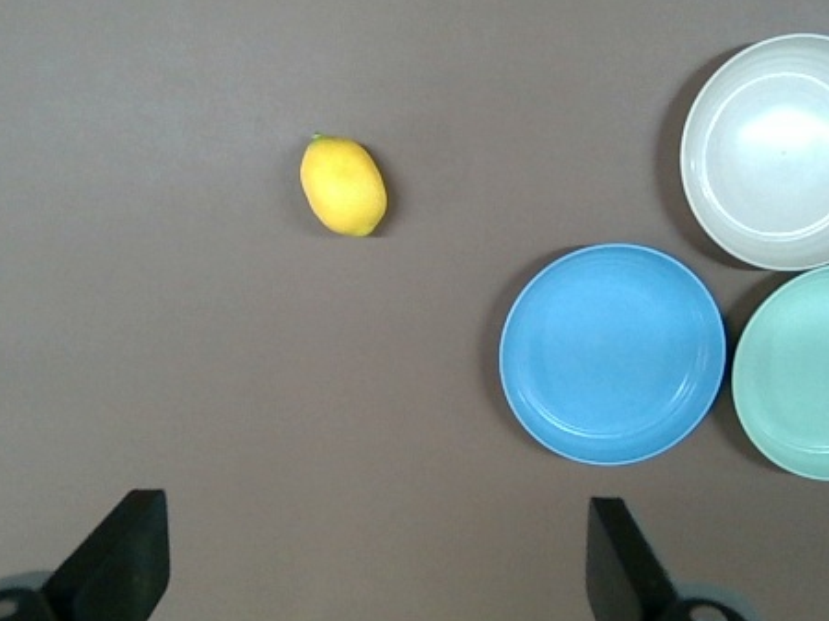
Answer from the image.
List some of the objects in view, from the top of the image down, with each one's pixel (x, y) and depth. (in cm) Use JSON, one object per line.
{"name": "yellow lemon", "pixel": [343, 185], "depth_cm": 55.8}
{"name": "blue plate", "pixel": [616, 352], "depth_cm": 64.0}

